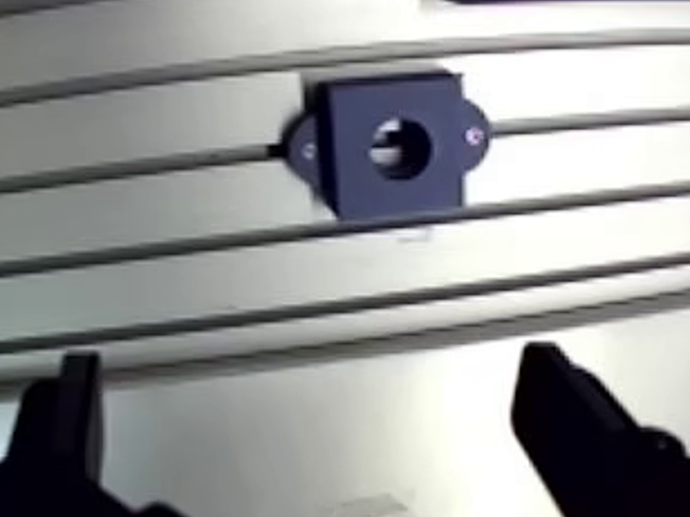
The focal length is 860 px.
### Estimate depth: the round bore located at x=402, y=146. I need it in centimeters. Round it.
~49 cm

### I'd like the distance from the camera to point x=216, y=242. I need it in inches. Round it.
~20 in

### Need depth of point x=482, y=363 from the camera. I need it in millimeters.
~548 mm

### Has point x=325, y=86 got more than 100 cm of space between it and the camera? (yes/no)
no

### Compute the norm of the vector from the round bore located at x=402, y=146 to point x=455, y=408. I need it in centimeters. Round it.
~18 cm

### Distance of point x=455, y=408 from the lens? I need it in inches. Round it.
~22 in

